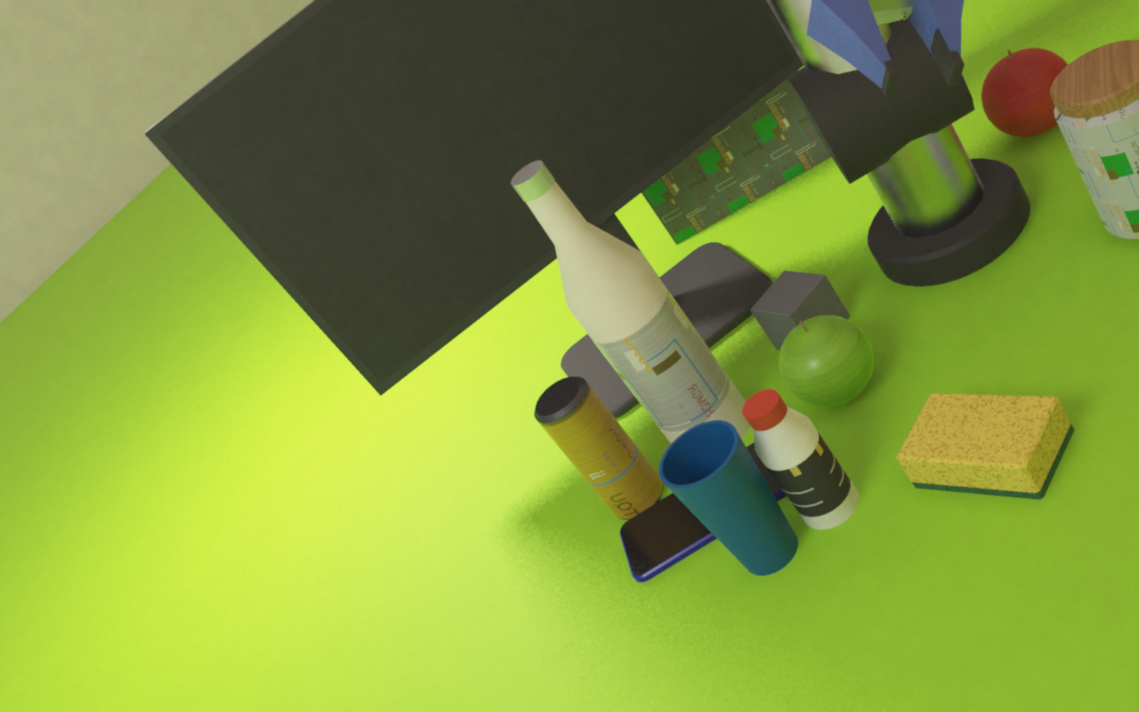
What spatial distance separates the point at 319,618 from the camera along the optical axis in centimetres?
124.1

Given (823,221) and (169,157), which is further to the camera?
(823,221)

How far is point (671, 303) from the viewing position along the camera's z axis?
1.01 meters

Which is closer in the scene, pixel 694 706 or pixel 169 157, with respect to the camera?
pixel 694 706

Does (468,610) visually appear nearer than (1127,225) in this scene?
No

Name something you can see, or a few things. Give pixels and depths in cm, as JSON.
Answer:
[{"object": "bottle", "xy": [800, 461], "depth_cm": 88.3}, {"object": "cube", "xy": [795, 303], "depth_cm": 106.7}]

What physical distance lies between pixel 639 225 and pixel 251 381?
70.6 centimetres

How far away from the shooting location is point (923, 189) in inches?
40.57

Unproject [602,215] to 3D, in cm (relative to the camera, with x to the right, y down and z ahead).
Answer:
(3.3, -13.8, 119.7)

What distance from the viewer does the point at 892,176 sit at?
103.1 centimetres

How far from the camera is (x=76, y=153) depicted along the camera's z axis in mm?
3374

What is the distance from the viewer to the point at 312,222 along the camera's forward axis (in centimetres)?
111.5

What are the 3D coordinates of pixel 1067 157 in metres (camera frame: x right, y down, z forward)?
(0.446, -0.177, 1.090)

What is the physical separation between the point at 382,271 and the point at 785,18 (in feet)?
1.42

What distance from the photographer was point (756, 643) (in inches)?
34.47

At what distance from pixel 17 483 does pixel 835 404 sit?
5.450 ft

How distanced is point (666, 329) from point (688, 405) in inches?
2.89

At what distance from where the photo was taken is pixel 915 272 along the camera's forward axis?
3.473 feet
